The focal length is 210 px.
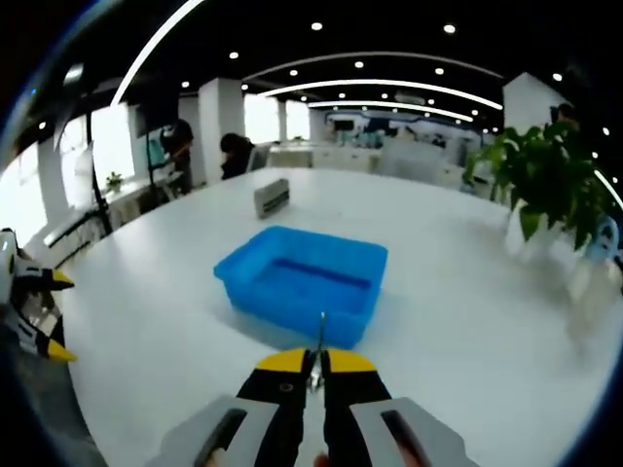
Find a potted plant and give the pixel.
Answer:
(546, 185)

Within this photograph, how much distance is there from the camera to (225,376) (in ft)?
0.498

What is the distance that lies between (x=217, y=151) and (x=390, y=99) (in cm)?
463.3

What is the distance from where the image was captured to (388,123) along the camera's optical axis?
455.1 cm

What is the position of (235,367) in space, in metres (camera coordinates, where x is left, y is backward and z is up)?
(0.074, -0.161, -0.111)

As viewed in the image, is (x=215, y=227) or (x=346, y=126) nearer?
(x=215, y=227)

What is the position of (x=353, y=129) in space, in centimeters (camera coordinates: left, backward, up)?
(-106.6, -483.8, 319.7)

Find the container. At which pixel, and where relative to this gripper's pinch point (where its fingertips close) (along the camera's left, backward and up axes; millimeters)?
[301,276], offset (21, -149, 24)

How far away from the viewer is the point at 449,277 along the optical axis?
10.29 inches

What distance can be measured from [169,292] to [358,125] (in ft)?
19.336

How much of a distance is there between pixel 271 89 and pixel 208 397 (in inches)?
240.13

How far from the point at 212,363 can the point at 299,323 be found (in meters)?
0.097

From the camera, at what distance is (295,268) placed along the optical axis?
29.0 centimetres

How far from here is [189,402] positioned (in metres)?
0.121

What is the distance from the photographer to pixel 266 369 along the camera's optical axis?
0.076 m

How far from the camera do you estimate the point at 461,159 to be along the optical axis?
7.780 ft

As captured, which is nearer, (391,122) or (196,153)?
(196,153)

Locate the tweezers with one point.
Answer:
[319,341]

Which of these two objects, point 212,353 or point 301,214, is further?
point 301,214

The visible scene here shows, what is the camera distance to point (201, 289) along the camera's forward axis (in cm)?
25.5
